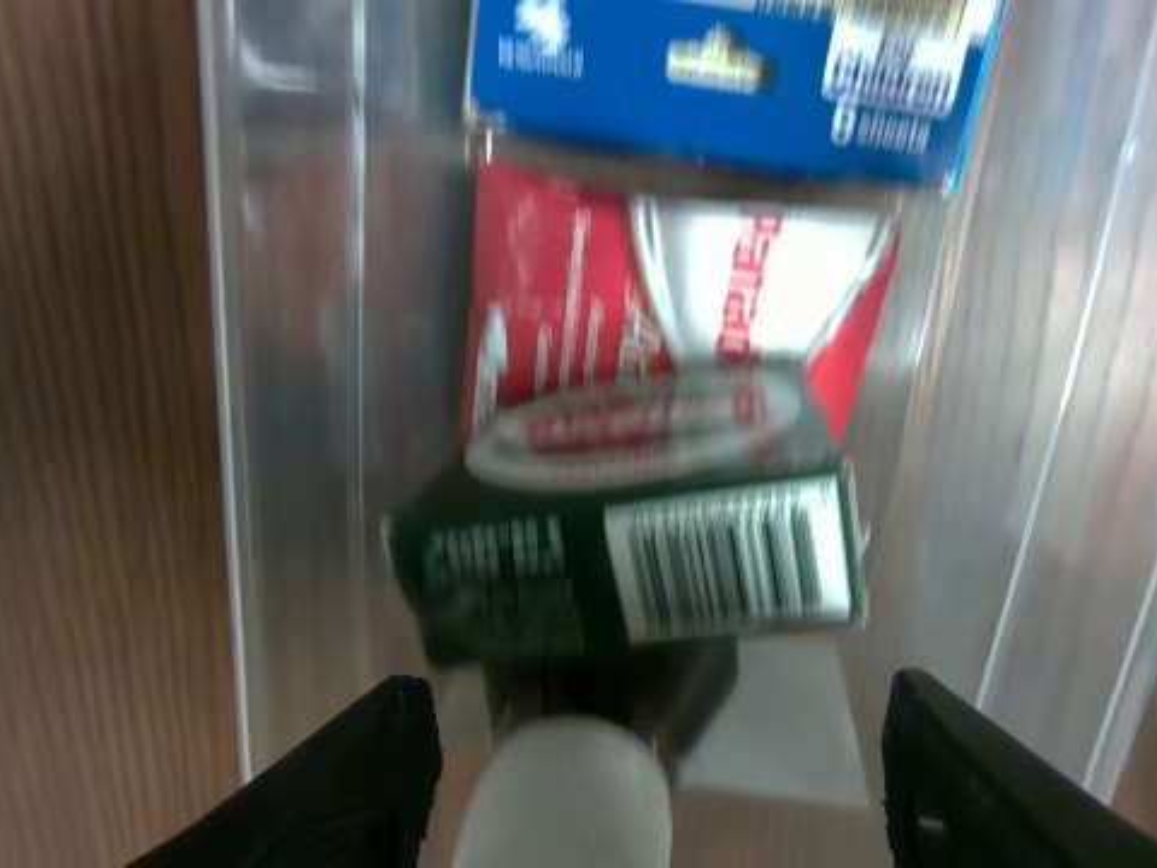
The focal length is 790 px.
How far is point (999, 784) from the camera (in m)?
0.065
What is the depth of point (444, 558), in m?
0.106
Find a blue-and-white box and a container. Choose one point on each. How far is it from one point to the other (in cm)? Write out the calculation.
Blue-and-white box: pixel (796, 88), depth ≈ 15.1 cm
Container: pixel (1085, 292), depth ≈ 18.7 cm
Difference in the image plane ≈ 8.4 cm
Depth difference = 18.7 - 15.1 = 3.6 cm
Distance = √(difference in the image plane² + depth difference²) = √(8.4² + 3.6²) = 9.1 cm
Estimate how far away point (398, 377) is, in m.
0.208
